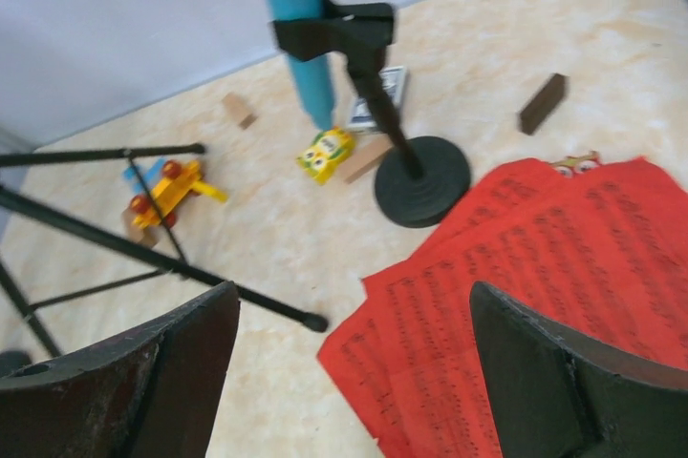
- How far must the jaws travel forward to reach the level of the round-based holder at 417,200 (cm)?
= 22.6
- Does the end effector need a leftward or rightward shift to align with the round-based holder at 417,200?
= right
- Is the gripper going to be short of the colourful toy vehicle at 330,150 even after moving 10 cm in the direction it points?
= Yep
